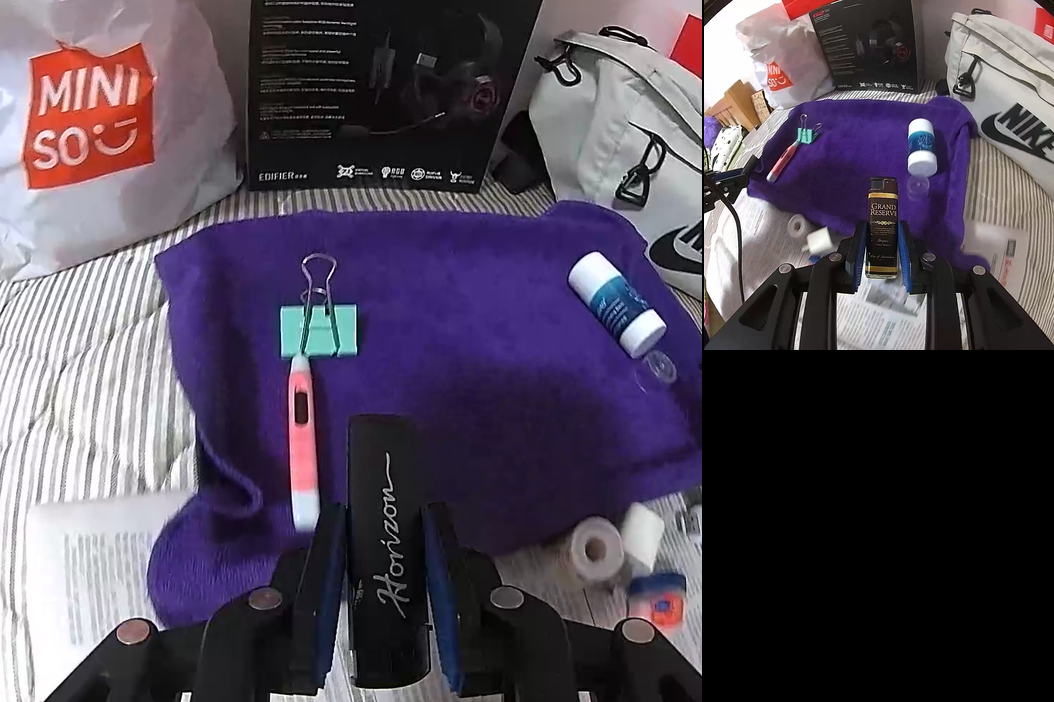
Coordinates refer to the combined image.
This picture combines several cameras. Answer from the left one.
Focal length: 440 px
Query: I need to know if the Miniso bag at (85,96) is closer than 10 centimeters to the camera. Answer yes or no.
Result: no
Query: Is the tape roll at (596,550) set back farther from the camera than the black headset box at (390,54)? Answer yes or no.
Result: no
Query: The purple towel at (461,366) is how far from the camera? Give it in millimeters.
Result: 242 millimeters
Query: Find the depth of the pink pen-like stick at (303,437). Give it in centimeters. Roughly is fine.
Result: 19 centimeters
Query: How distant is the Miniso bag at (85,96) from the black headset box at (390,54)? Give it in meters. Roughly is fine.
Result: 0.21 meters
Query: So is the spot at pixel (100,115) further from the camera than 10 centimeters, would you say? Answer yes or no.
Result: yes
